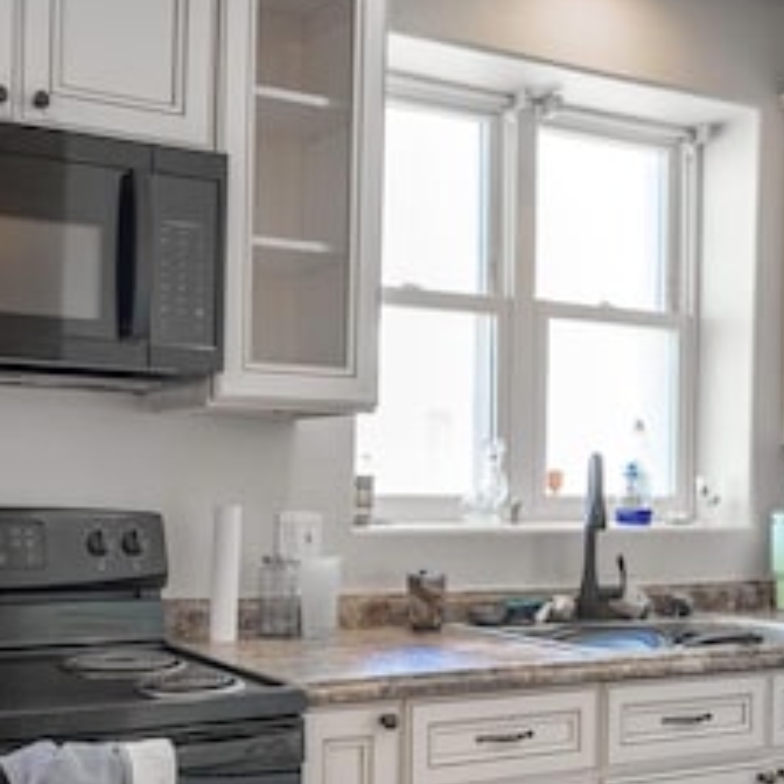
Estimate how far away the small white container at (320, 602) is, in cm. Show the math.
Opposite edges: (320, 555), (320, 638)
Real size ≈ 17.8 cm
Size in pixels = 638 - 555 = 83 px
Focal length ≈ 1270 px
Distance from the camera = focal length · real size / size in pixels = 1270 · 17.8 / 83 = 272.4 cm
